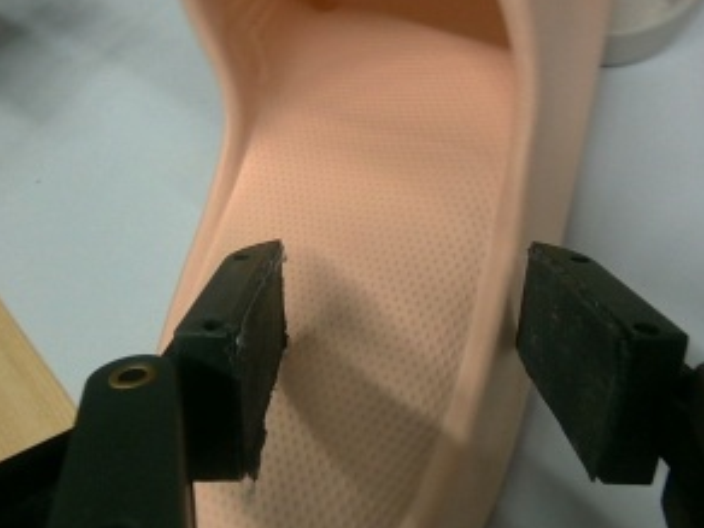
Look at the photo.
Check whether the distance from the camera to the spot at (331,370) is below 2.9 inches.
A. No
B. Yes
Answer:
A
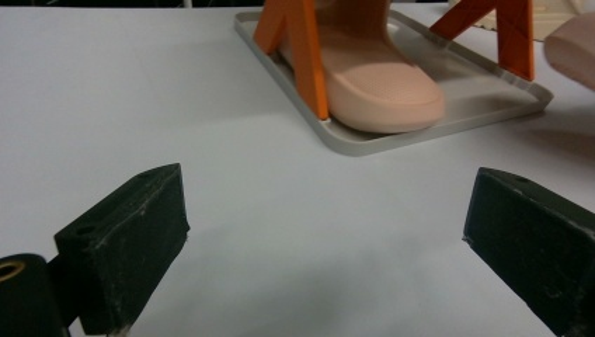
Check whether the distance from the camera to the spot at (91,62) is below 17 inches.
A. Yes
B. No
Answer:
A
